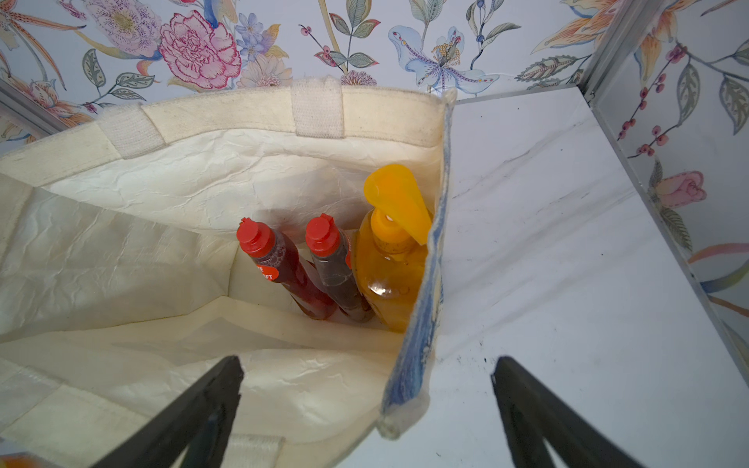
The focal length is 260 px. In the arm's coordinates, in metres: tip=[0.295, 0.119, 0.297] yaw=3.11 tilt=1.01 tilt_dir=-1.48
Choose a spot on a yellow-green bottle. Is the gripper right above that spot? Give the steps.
Yellow-green bottle: at (404, 254)
Where the gripper would land: (406, 385)
Error right in the picture ≈ 0.013 m
Error up in the picture ≈ 0.081 m
Picture right, in the arm's axes = (cos(yaw), sin(yaw)) = (cos(3.11), sin(3.11)) = (-1.000, 0.032)
Picture up, in the arm's axes = (-sin(yaw), cos(yaw)) = (-0.032, -1.000)
Move = error right × picture right + error up × picture up = 0.013 × (-1.000, 0.032) + 0.081 × (-0.032, -1.000) = (-0.016, -0.081) m
New position = tip + move = (0.295, 0.119) + (-0.016, -0.081) = (0.279, 0.038) m
Distance to move = √((-0.016)² + (-0.081)²) = 0.083 m
Lined up (within 0.02 m)? 0.083 ≥ 0.02, so no
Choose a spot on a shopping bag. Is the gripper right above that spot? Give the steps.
Shopping bag: at (134, 293)
Where the gripper would land: (406, 385)
Error right in the picture ≈ -0.292 m
Error up in the picture ≈ 0.078 m
Picture right, in the arm's axes = (cos(yaw), sin(yaw)) = (cos(3.11), sin(3.11)) = (-1.000, 0.032)
Picture up, in the arm's axes = (-sin(yaw), cos(yaw)) = (-0.032, -1.000)
Move = error right × picture right + error up × picture up = -0.292 × (-1.000, 0.032) + 0.078 × (-0.032, -1.000) = (0.290, -0.087) m
New position = tip + move = (0.295, 0.119) + (0.290, -0.087) = (0.585, 0.032) m
Distance to move = √(0.290² + (-0.087)²) = 0.303 m
Lined up (within 0.02 m)? 0.303 ≥ 0.02, so no
